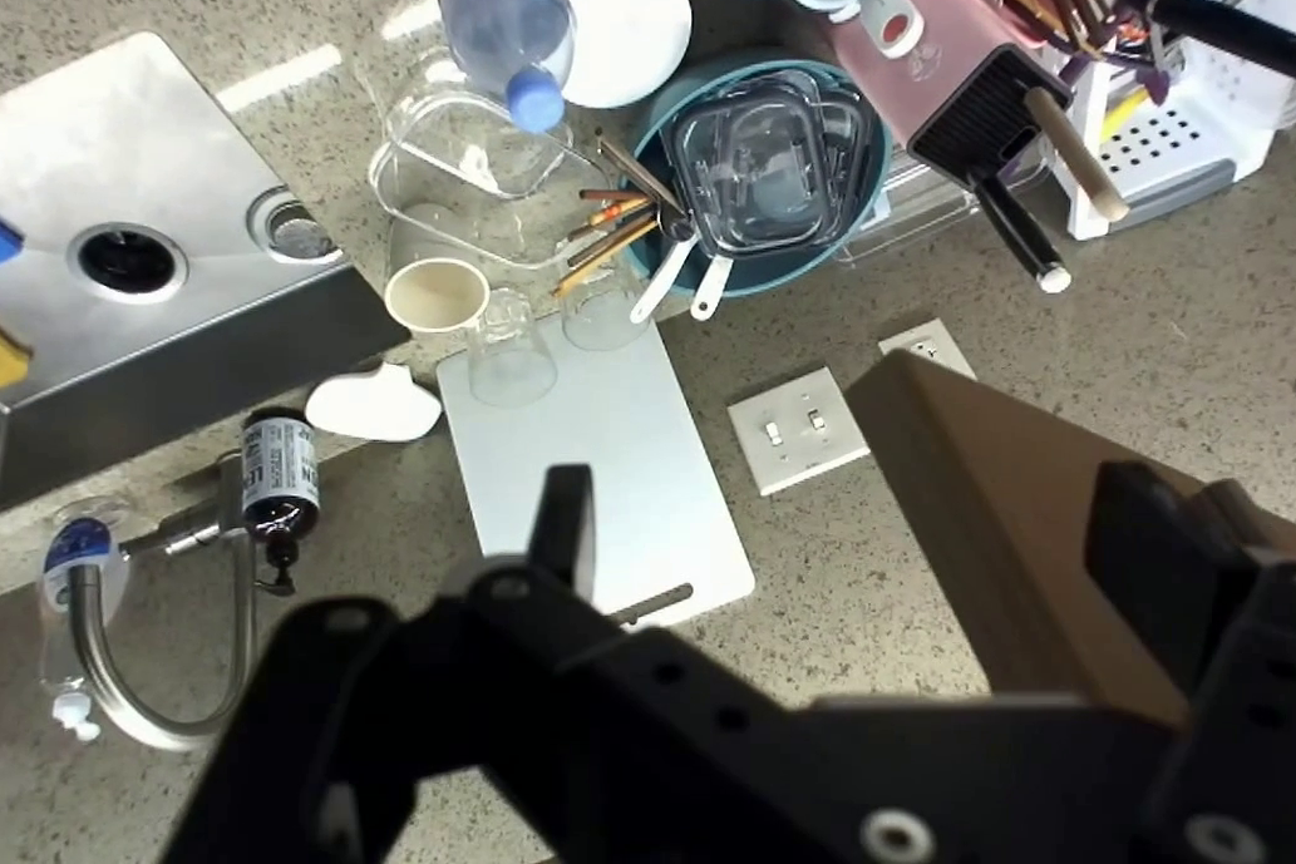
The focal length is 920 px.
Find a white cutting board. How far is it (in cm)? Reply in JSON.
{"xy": [611, 420], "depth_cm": 93.8}
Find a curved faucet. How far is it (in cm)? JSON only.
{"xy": [210, 523], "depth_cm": 101.4}
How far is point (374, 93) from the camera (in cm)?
75.2
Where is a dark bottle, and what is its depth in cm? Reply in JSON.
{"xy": [276, 433], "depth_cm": 97.6}
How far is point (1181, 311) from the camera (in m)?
0.906
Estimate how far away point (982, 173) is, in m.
0.675
